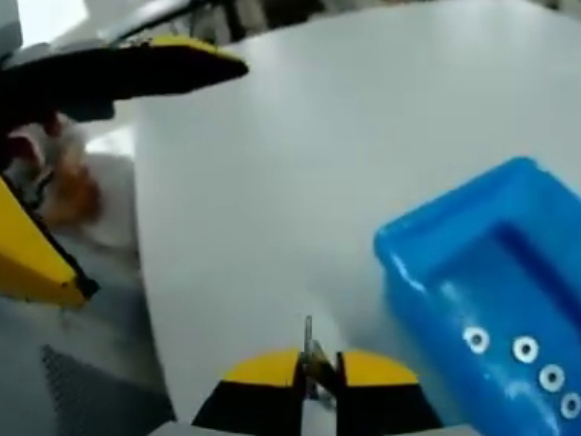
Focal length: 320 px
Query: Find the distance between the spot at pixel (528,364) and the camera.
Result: 129 mm.
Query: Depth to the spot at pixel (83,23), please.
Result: 2499 mm.
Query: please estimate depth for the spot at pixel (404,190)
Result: 235 mm.
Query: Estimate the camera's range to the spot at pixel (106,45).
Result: 121 mm.
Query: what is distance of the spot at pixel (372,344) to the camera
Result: 165 mm.
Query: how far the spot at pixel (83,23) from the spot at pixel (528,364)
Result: 3997 mm.
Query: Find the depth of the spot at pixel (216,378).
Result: 167 mm.
